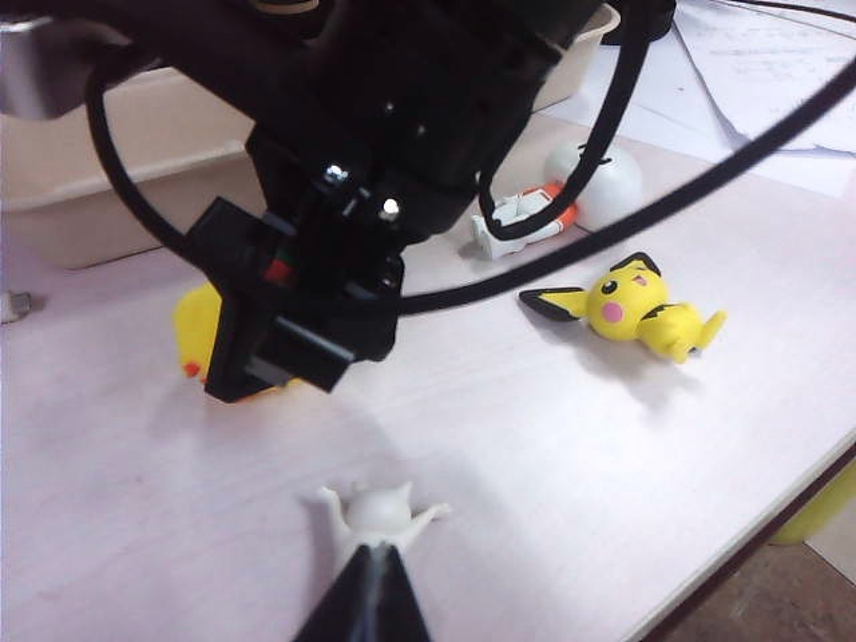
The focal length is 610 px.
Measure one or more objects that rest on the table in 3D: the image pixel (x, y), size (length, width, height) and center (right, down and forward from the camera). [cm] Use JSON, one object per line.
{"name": "small white figurine", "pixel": [372, 518], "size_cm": [3.7, 2.1, 1.7], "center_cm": [-1.3, 6.2, 18.8]}

